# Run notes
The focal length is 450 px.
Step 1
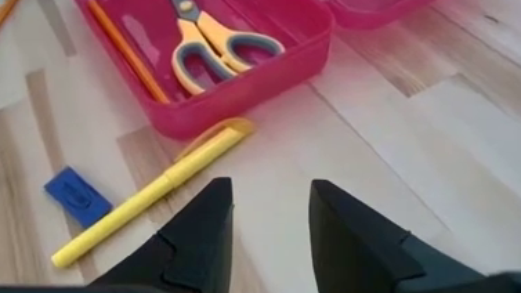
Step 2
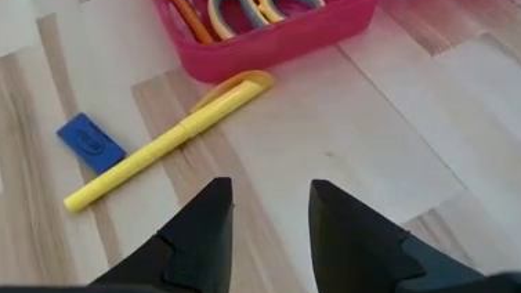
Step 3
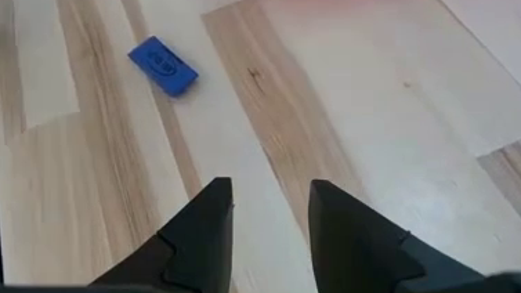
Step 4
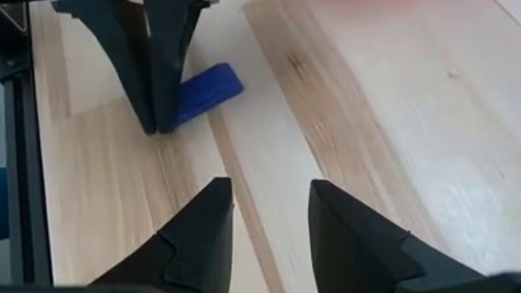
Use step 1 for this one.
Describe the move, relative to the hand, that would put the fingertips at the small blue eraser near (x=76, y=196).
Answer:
97 millimeters to the left, 78 millimeters down, 132 millimeters forward
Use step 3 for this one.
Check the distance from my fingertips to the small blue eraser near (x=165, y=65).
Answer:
166 millimeters
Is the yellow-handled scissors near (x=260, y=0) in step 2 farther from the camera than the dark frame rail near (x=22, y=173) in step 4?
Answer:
yes
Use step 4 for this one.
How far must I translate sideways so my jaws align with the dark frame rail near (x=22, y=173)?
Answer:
127 millimeters to the left
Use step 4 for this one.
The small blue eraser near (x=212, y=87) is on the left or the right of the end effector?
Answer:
left
